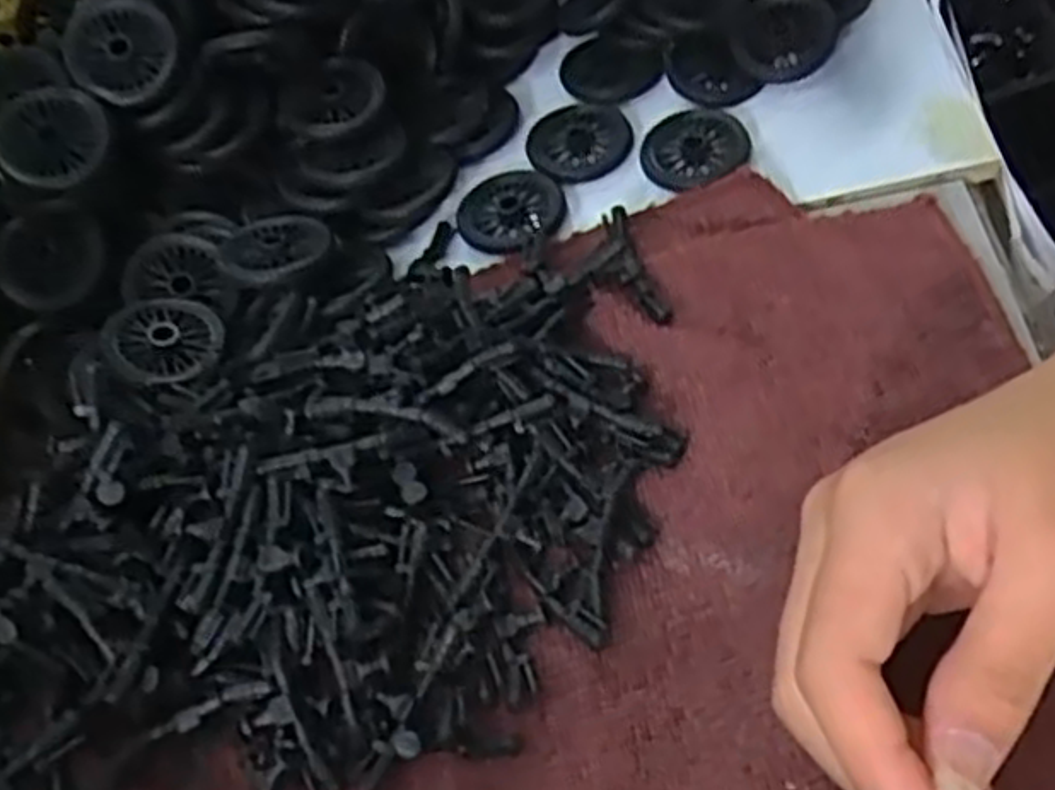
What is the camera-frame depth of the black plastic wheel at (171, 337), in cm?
35.7
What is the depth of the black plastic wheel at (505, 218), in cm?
38.9
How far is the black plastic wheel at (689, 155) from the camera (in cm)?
38.8
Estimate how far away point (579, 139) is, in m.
0.40
